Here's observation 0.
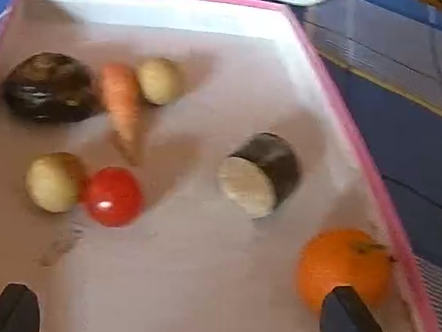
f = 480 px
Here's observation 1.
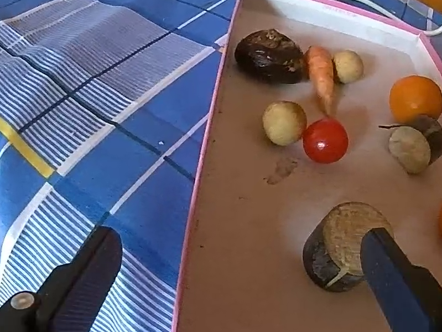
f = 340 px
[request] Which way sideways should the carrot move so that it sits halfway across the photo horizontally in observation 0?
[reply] Right
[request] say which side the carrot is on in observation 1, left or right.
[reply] Right
